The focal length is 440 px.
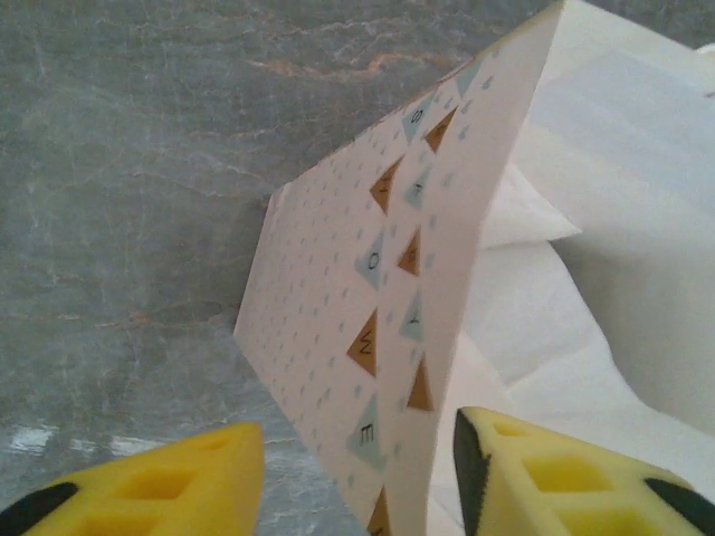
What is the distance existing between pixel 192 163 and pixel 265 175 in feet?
0.169

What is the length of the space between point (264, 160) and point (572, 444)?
295 millimetres

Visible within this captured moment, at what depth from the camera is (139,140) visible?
29.8cm

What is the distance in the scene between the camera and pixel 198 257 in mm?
316

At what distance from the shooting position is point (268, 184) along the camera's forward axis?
0.330m

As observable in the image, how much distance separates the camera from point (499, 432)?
0.265 feet

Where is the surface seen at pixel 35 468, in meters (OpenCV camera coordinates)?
(-0.210, 0.132, 0.288)

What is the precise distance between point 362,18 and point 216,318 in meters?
0.261

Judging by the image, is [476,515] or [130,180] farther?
[130,180]

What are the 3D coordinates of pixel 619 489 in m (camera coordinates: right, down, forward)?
(0.037, 0.031, 0.061)

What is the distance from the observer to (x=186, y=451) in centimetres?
7.5

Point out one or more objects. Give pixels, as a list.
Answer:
- paper bag (391, 279)

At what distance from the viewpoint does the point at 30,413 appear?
0.936 ft

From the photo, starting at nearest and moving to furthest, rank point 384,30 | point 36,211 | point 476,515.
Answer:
point 476,515 → point 36,211 → point 384,30

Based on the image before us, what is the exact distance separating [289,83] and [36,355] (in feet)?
0.845

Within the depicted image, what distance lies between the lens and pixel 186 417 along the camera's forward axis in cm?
31.9

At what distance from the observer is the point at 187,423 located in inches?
12.60

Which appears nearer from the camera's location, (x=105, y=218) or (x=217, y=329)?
(x=105, y=218)
